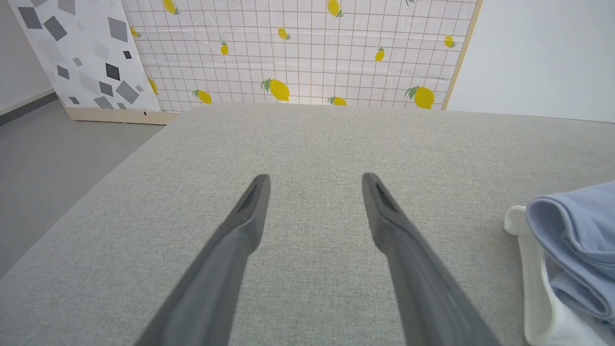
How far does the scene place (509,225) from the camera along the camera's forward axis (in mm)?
224

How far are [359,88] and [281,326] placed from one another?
0.922m

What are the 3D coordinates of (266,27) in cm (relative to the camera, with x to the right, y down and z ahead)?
(-14.6, -50.3, 85.2)

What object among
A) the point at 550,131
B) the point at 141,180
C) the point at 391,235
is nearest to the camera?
the point at 391,235

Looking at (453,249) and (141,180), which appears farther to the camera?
(141,180)

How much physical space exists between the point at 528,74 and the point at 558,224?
124.4 cm

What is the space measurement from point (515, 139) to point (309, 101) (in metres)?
0.762

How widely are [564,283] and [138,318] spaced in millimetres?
334

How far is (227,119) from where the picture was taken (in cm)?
43.6

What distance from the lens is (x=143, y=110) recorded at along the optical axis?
3.717ft

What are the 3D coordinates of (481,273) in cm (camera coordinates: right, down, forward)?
(15.1, 9.4, 19.7)

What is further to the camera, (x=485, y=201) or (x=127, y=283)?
(x=485, y=201)

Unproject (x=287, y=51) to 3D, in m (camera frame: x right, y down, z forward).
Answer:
(-0.074, -0.434, 0.897)

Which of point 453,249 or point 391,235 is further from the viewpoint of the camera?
point 453,249

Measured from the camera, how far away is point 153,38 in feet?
2.988

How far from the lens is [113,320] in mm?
180

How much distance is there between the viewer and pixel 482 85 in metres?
1.062

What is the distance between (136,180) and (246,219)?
1.002ft

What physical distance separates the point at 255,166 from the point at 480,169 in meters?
0.291

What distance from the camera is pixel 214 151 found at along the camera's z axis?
13.72 inches

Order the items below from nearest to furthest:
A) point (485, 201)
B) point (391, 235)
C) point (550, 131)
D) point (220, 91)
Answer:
point (391, 235) < point (485, 201) < point (550, 131) < point (220, 91)

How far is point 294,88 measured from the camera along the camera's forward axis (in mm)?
984

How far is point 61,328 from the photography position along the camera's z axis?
176 millimetres
